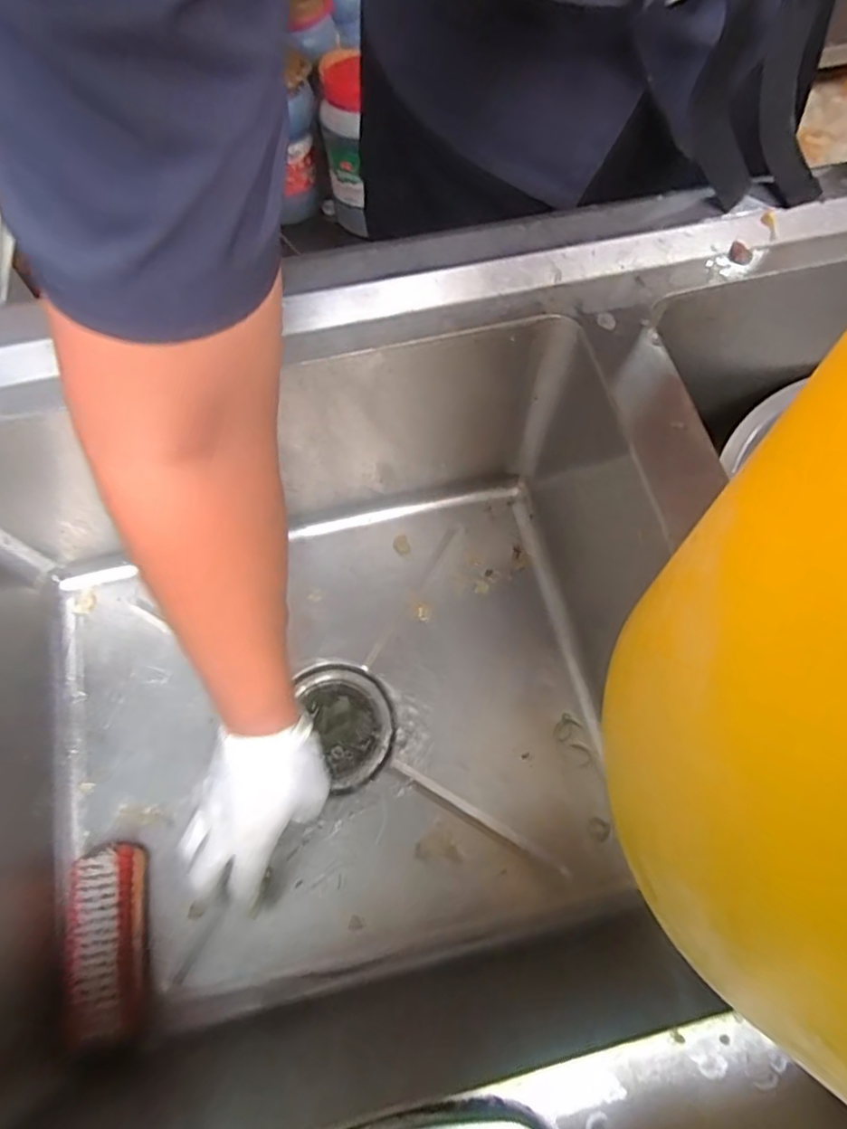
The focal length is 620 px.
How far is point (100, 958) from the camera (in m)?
0.471
